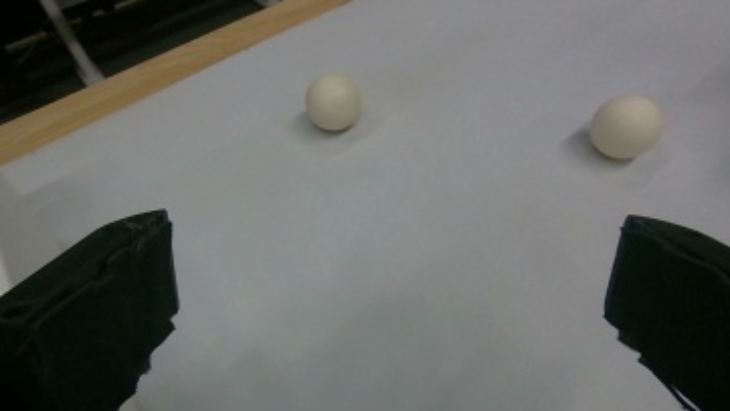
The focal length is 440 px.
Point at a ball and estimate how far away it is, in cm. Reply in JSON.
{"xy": [627, 122], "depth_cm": 26.4}
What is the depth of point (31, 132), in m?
0.39
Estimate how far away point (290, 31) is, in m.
0.43
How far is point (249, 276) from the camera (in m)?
0.25
